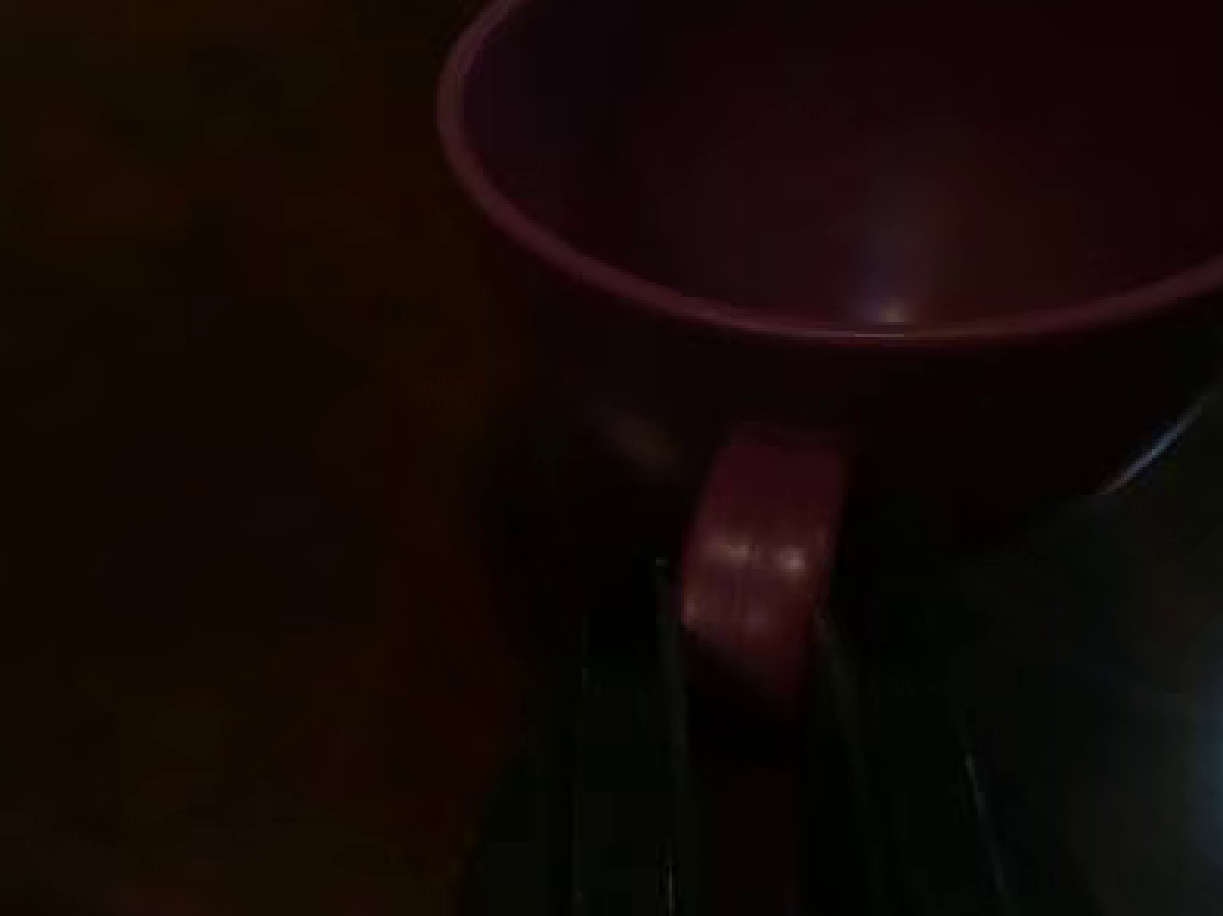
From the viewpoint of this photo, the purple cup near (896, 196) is 19.5 centimetres away.
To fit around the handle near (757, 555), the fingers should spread 1.2 centimetres.
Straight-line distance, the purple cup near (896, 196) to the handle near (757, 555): 10.7 centimetres.
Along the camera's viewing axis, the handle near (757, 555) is 10.5 centimetres out.
